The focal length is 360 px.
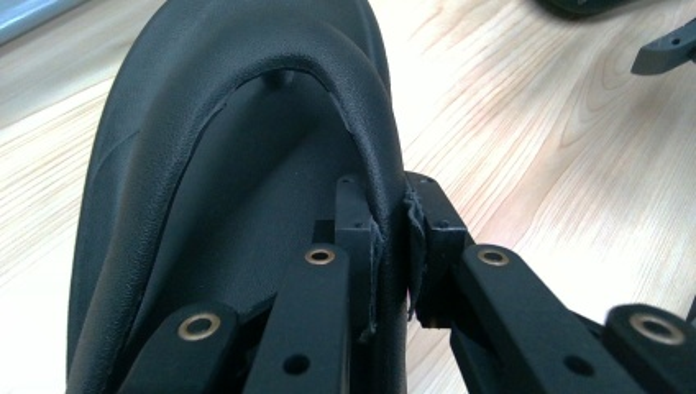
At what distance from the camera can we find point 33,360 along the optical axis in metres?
0.143

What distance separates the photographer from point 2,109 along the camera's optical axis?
168mm

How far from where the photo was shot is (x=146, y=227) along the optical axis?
74 mm

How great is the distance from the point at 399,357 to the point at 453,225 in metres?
0.037

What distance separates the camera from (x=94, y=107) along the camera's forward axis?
0.583ft

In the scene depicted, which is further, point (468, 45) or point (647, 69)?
point (468, 45)

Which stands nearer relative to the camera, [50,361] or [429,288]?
[429,288]

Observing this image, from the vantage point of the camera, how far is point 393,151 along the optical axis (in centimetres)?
8.3

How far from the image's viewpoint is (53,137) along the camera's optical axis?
0.169 m

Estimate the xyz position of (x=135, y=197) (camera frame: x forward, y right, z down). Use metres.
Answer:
(0.074, -0.044, 0.000)

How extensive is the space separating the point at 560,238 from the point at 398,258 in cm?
18.4

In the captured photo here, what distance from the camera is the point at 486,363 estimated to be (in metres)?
0.062

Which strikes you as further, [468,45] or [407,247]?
[468,45]

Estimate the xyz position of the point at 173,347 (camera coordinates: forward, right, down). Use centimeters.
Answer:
(5.3, -2.6, 2.3)

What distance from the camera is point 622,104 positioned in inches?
10.62

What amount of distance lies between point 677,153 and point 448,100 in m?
0.190

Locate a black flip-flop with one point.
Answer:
[187, 164]

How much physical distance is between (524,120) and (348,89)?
0.204 m
